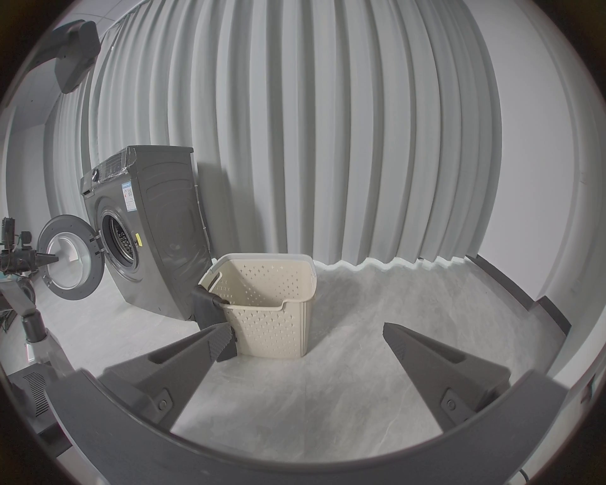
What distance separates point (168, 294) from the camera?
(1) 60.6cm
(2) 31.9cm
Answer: 1
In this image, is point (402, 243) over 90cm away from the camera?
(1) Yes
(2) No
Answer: 1
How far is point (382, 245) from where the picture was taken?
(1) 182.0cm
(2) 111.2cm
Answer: 2
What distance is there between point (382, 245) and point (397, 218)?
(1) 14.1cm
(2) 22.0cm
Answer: 2
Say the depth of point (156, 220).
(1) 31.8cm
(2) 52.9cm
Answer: 2
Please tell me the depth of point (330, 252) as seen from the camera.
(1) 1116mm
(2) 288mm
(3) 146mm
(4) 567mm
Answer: 1
